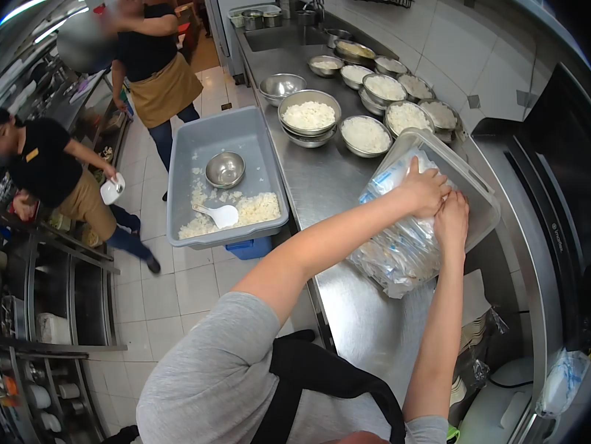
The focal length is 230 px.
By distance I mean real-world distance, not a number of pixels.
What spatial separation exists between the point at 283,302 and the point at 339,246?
4.26 inches

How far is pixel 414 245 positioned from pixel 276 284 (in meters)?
0.27

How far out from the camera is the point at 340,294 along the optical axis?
0.52 meters

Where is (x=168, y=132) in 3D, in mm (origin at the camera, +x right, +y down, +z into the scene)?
(-813, -590, 1227)

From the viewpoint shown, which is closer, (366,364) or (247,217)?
(366,364)

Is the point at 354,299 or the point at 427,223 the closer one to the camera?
the point at 427,223

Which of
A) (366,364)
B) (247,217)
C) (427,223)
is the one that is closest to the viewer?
(427,223)

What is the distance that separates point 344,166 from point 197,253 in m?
1.13

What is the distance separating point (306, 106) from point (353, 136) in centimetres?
16.8

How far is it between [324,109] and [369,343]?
635 millimetres

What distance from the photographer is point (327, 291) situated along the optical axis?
52.2 cm

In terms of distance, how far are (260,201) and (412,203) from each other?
0.57 metres

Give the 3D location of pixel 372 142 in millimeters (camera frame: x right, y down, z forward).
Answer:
(235, -239, 631)

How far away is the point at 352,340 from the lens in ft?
1.54

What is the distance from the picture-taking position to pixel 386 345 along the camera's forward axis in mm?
461

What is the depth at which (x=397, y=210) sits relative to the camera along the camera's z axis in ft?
1.05

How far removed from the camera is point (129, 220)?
4.440 ft

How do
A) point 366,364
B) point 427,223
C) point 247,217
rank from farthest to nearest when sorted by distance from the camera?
point 247,217, point 366,364, point 427,223

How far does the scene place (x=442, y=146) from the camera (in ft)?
0.93

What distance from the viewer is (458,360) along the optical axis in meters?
0.44

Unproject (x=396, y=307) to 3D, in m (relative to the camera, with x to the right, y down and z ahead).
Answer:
(0.258, 0.211, 0.503)

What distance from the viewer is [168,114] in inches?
45.06
